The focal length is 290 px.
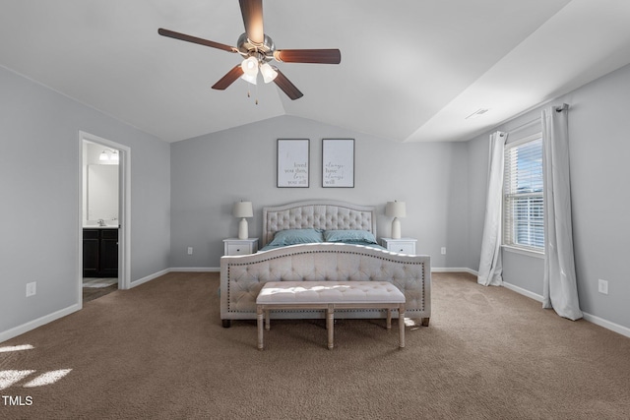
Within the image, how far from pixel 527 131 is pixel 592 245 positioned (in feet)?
5.36

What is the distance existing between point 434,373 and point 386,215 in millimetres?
3258

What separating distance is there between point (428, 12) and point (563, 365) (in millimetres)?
2657

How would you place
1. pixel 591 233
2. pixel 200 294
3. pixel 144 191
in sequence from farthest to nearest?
pixel 144 191, pixel 200 294, pixel 591 233

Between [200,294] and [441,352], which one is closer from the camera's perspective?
[441,352]

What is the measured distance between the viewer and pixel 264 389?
1761mm

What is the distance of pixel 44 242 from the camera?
283cm

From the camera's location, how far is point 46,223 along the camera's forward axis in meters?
2.86

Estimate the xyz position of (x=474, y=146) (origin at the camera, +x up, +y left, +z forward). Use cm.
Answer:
(108, -270, 488)

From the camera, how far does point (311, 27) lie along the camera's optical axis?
8.35 ft

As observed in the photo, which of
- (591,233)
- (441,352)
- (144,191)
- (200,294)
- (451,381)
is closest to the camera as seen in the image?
(451,381)

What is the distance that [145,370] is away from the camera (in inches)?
77.4

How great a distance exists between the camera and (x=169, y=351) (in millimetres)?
2232

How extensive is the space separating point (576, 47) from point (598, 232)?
1.71 metres

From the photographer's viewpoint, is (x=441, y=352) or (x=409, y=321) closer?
(x=441, y=352)

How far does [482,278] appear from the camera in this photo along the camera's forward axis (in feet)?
14.0

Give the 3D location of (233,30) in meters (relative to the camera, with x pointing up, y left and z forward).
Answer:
(1.67, 0.76, 2.70)

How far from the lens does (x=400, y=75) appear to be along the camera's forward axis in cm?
300

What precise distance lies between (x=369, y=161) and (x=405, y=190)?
80 cm

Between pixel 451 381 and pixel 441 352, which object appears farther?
pixel 441 352

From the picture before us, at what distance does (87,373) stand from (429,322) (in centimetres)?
273

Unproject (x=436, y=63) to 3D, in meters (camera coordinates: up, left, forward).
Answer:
(1.34, -1.11, 2.65)

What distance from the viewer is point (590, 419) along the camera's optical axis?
1.50m
